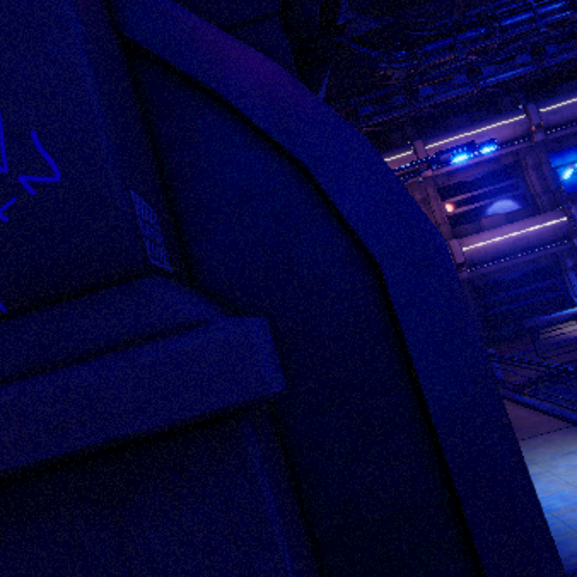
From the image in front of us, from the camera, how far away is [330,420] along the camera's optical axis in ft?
20.8

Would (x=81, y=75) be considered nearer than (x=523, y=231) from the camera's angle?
Yes

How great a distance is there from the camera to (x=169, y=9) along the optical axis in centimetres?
619

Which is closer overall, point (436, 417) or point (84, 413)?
point (84, 413)

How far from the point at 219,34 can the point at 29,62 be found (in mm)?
2938

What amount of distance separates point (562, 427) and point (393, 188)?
27.9ft

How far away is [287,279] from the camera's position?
6397mm

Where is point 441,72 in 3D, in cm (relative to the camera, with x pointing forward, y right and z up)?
(2240, 588, 863)

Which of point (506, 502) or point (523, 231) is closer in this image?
point (506, 502)

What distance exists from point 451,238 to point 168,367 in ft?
77.6

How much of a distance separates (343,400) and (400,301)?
1282 mm

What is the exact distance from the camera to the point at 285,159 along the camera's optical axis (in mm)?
6459

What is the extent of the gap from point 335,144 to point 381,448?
11.2 ft

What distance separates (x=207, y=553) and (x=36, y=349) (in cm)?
171

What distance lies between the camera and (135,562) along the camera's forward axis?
3.38 meters

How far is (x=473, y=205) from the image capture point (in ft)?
85.0

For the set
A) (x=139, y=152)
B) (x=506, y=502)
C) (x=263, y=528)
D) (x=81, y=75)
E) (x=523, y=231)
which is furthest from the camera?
(x=523, y=231)

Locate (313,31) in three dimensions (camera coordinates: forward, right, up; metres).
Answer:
(8.86, 0.36, 4.21)

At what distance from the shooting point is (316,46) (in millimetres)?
8628

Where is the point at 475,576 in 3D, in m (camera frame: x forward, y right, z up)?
(6.33, 1.91, -3.03)

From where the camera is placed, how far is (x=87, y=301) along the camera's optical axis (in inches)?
149

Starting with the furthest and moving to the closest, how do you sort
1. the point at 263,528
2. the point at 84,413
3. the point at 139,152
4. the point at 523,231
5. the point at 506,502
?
the point at 523,231
the point at 506,502
the point at 139,152
the point at 263,528
the point at 84,413

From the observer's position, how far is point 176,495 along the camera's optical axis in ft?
11.2
